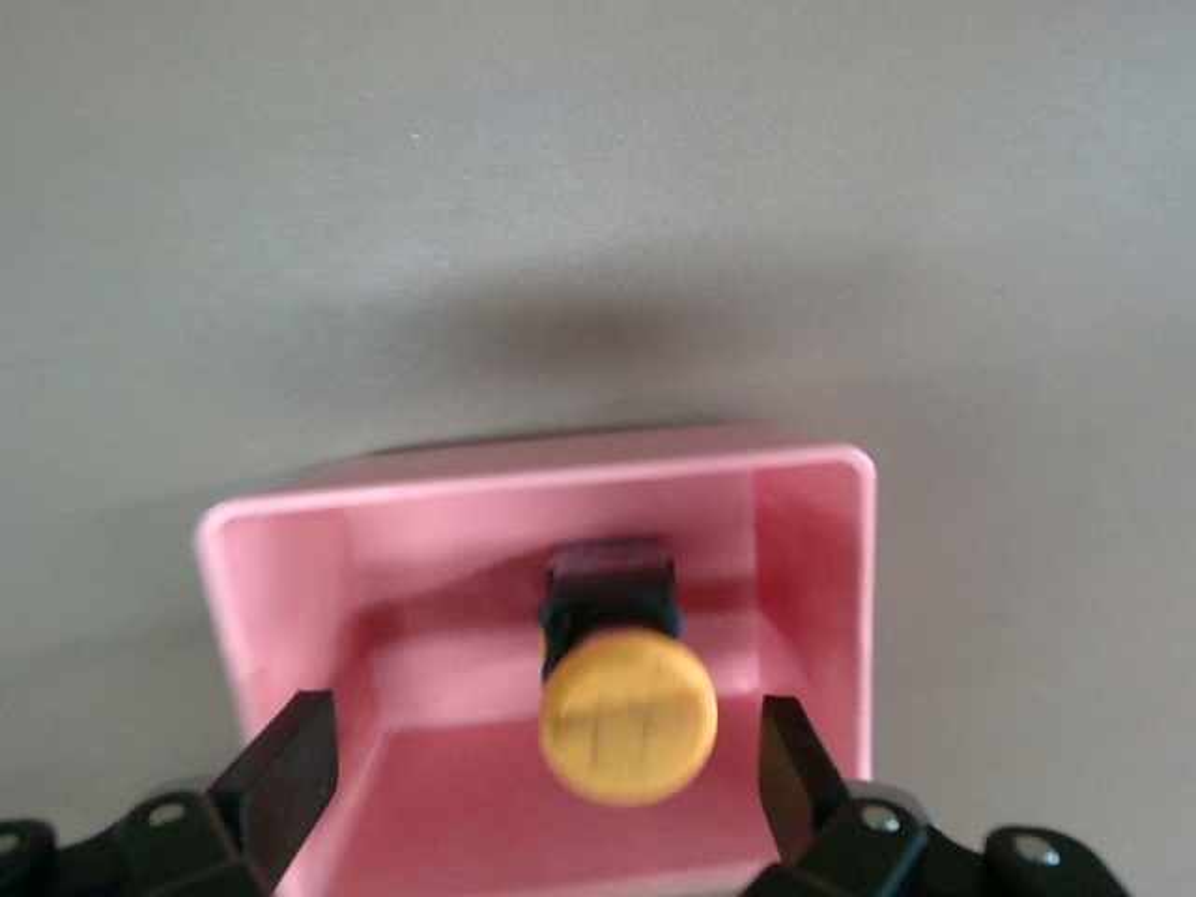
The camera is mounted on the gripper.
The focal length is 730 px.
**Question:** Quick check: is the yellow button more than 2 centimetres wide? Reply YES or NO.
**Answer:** YES

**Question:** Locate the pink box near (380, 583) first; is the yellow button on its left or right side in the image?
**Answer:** right

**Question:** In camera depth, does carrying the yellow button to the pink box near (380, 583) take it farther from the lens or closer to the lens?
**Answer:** farther

